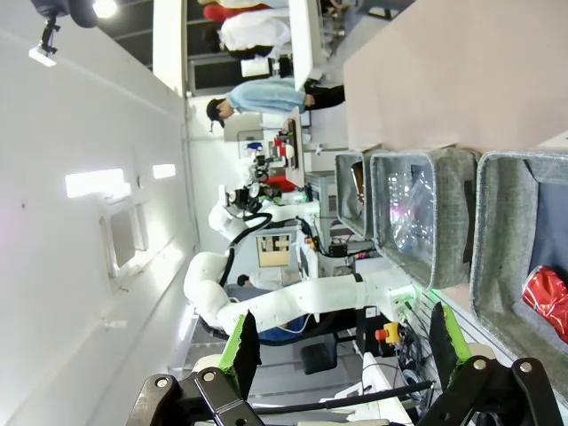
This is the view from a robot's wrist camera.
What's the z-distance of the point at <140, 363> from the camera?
283.6 cm.
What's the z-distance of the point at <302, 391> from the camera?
359.0 cm.
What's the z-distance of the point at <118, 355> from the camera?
244.2 cm.
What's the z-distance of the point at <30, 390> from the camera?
125.2 cm.
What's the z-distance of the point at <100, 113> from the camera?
268.4 cm.
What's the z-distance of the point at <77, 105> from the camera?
224.8 cm.
